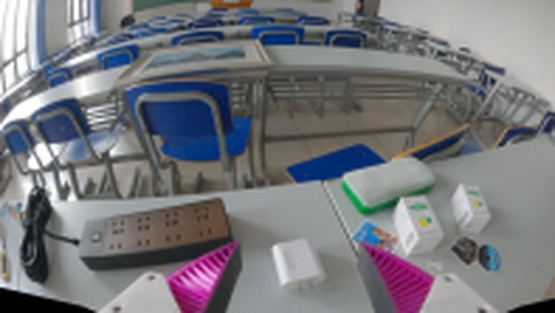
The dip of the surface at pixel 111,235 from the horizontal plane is 4°.
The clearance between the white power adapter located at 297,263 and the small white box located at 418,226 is 0.116 meters.
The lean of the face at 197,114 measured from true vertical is 11°.
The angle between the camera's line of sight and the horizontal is 37°.
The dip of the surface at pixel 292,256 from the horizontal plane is 3°.
